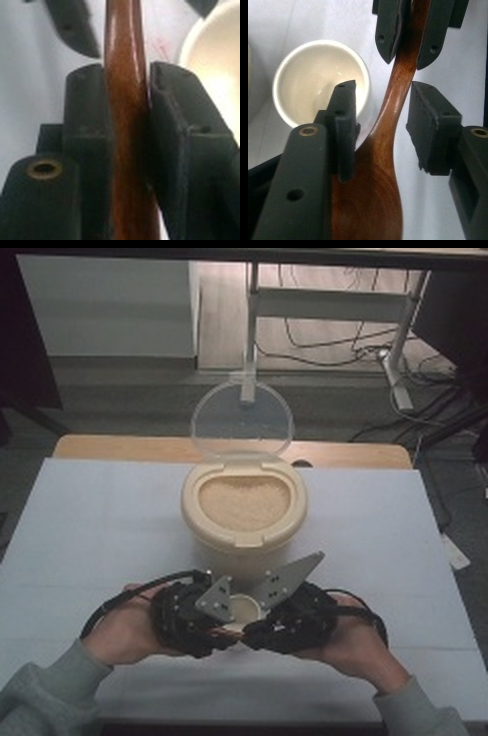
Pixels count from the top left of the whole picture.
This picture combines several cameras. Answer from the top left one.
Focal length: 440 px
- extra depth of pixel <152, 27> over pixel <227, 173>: 153 mm
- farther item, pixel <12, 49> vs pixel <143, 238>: pixel <12, 49>
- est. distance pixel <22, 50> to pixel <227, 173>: 171 mm
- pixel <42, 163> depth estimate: 72 mm
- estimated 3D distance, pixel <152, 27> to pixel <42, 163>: 166 mm
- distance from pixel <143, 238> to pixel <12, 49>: 161 mm
